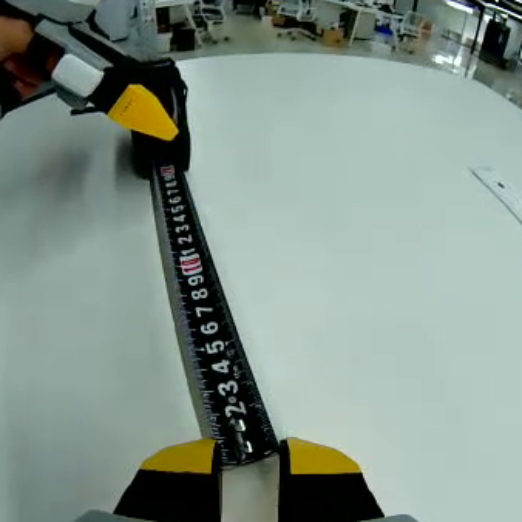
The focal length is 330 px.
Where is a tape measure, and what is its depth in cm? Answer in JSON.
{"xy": [233, 413], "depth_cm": 11.7}
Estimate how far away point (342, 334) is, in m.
0.164
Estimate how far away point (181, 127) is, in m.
0.220
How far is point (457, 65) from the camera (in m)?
3.335
